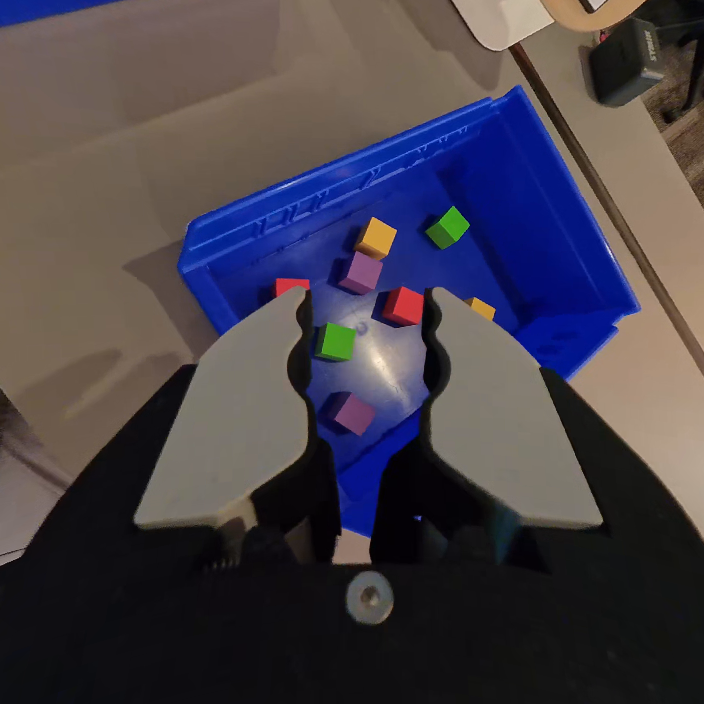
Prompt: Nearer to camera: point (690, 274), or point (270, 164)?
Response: point (270, 164)

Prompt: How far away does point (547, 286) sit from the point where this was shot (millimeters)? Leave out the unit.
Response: 382

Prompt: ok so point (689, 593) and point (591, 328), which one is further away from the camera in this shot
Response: point (591, 328)

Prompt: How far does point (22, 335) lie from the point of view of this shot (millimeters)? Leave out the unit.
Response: 275

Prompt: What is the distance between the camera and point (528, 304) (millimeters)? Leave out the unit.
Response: 411

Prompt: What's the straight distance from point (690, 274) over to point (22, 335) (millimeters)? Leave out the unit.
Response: 715

